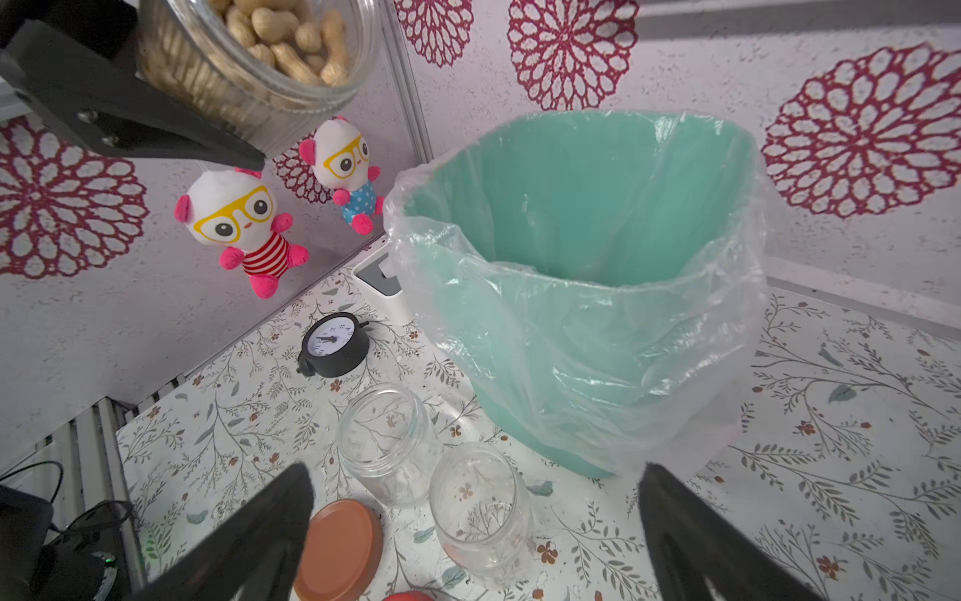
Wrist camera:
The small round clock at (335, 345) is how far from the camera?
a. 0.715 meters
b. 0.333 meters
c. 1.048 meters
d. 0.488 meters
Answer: d. 0.488 meters
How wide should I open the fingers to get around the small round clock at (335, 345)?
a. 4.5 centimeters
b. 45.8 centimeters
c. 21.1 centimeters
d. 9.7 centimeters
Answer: d. 9.7 centimeters
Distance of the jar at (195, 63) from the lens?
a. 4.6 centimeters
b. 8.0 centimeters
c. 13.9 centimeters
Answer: c. 13.9 centimeters
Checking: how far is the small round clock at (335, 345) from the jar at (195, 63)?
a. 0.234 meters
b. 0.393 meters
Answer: b. 0.393 meters
